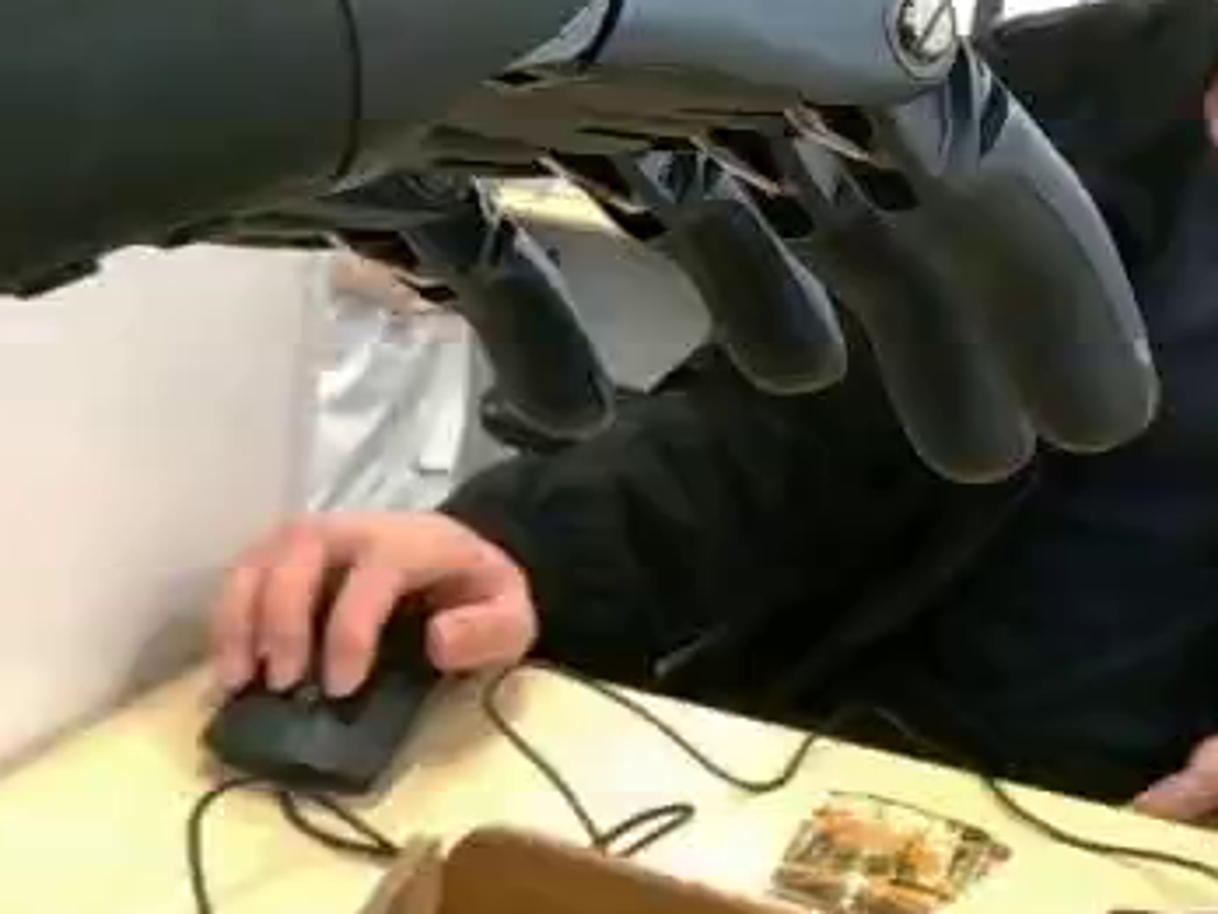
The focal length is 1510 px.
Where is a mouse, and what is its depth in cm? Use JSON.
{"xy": [292, 737], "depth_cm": 48.1}
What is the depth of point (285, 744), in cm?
47.8
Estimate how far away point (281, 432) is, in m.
0.588
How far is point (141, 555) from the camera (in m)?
0.510
